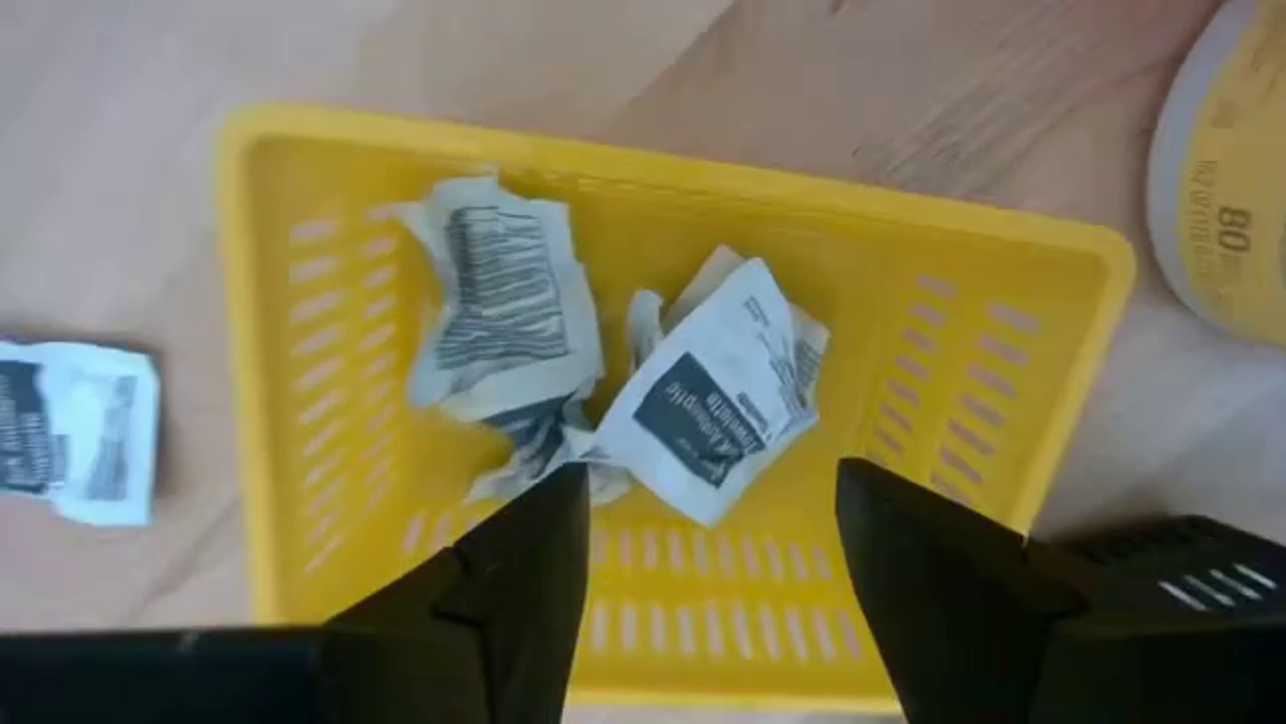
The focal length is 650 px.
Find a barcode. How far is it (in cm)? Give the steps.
Location: (507, 330)
Endpoints: (496, 210), (502, 367)
Size in the image = sqrt((502 - 496)^2 + (367 - 210)^2) = 157 px
Actual size ≈ 3.7 cm
Depth = focal length * actual size / size in the image = 650 * 3.7 / 157 = 15.3 cm
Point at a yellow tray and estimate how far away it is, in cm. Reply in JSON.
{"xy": [967, 294], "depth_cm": 14.6}
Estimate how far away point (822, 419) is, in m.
0.180
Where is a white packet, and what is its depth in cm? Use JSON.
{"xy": [77, 389], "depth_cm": 15.8}
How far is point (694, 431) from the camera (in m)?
0.145
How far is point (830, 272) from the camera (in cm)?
16.4
